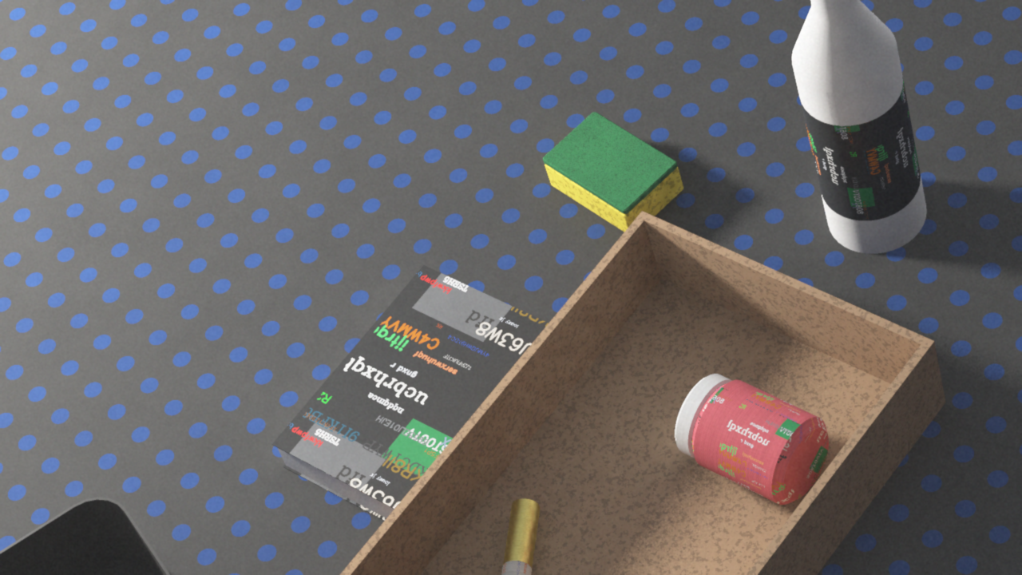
1. Estimate, in the real 3D scene, the distance from the book seen at (406, 390) to the battery seen at (521, 537). (in feet)
around 0.5 feet
2. Estimate, in the real 3D scene, the distance from the jar seen at (752, 438) to the sponge seen at (612, 172). (in feet)
around 1.0 feet
3. how long is the thing, the jar
(in feet)
around 0.4 feet
4. Let's figure out how wide the sponge is. (in feet)
around 0.2 feet
5. Okay, and how long is the sponge, in feet?
around 0.3 feet
6. With the gripper opened to 0.4 feet, will the jar fit between the fingers? Write 1 for yes and 0 for no.
1
